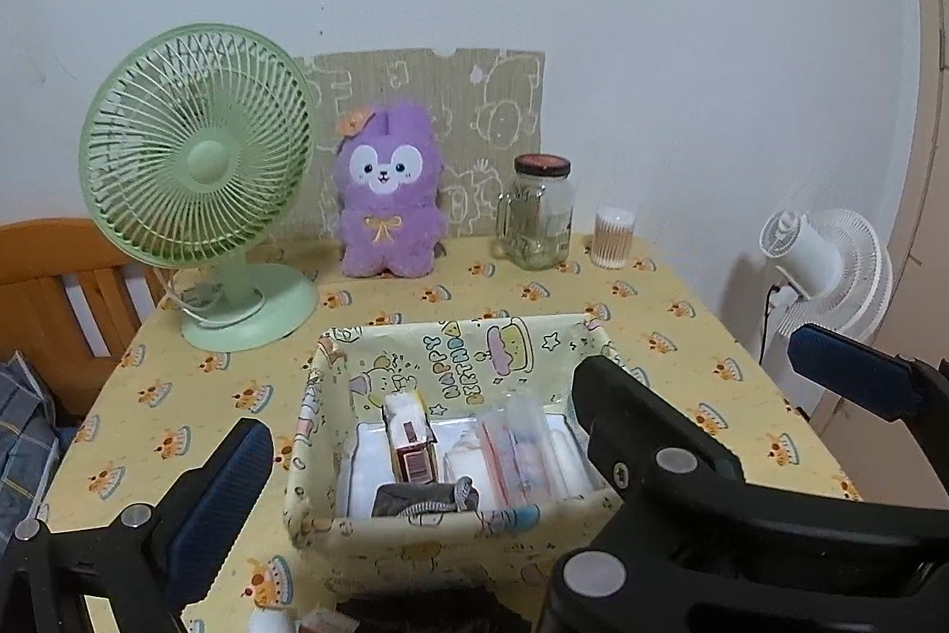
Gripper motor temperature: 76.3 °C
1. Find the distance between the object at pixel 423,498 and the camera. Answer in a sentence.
From the viewpoint of this photo, the object at pixel 423,498 is 215mm away.
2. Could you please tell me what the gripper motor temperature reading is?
It is 76.3 °C.
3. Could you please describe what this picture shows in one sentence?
A robot's black gripper jaws are seen in front of a table with a patterned yellow cloth, which holds a fabric-lined basket of small items, a green fan, a purple plush toy, a glass jar and a small cup, with a white fan standing beyond the table.
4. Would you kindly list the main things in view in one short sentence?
I can see a green fan, a white fan, a purple plush toy, a glass jar with a lid, a small ribbed cup, a basket of small items, a wooden chair and black gripper parts.
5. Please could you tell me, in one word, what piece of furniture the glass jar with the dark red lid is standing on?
Table
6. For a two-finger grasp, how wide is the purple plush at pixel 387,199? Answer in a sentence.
The breadth of the purple plush at pixel 387,199 is about 126mm.
